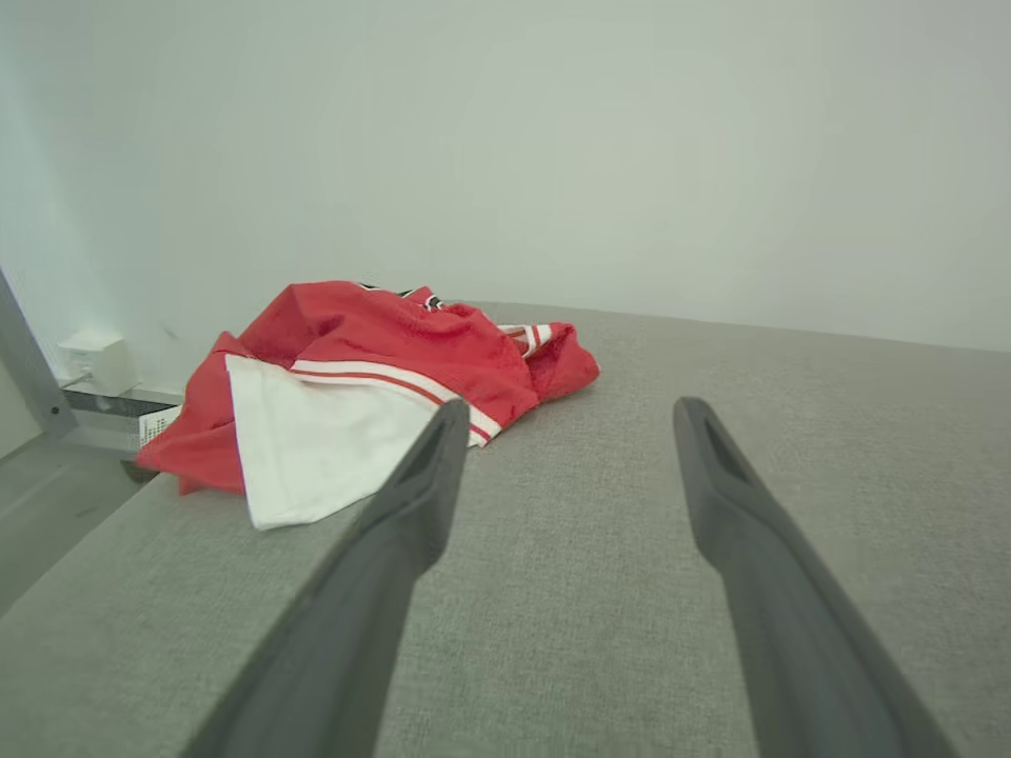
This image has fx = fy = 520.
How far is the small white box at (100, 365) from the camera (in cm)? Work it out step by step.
True size ≈ 11.0 cm
Endpoints: (88, 331), (111, 395)
Size in pixels = √((111 − 88)² + (395 − 331)²) = 68 px
Depth = focal length × true size ÷ size in pixels = 520 × 11.0 ÷ 68 = 84.1 cm
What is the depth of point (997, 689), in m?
0.189
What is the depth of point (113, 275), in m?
0.761
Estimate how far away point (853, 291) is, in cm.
61.0
